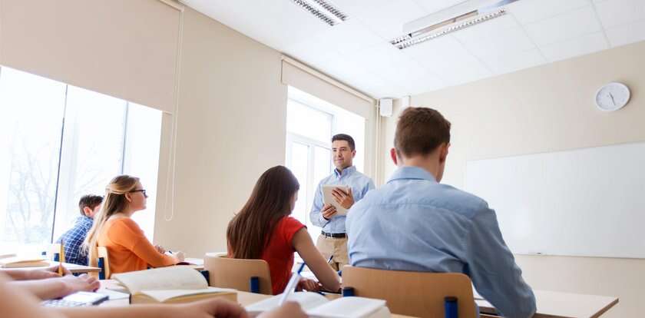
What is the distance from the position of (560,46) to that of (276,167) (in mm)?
3824

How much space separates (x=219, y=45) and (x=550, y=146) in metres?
3.65

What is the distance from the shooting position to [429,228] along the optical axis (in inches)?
52.2

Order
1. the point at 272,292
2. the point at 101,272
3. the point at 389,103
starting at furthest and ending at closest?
the point at 389,103 → the point at 101,272 → the point at 272,292

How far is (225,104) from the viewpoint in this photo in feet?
14.1

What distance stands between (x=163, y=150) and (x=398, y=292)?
2.96 m

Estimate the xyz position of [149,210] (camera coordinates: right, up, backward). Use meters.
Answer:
(-1.42, -0.42, -3.68)

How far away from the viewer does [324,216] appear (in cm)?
334

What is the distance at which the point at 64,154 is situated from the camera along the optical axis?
3.55 m

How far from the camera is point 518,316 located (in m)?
1.27

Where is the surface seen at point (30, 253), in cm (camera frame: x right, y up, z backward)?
(-209, -68, -321)

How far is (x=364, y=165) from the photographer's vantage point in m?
6.27

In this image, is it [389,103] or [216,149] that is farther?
[389,103]

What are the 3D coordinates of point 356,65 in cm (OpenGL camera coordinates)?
(40, 110, -528)

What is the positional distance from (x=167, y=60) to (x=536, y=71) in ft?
13.1

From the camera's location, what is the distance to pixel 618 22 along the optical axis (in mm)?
4117

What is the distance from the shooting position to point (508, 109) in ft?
17.4

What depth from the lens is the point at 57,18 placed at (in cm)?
307

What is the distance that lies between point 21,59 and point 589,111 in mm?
5056

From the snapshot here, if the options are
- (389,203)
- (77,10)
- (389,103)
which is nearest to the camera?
(389,203)

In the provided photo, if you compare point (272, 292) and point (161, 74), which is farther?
point (161, 74)

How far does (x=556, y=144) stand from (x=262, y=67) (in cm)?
327

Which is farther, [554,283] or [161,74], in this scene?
[554,283]
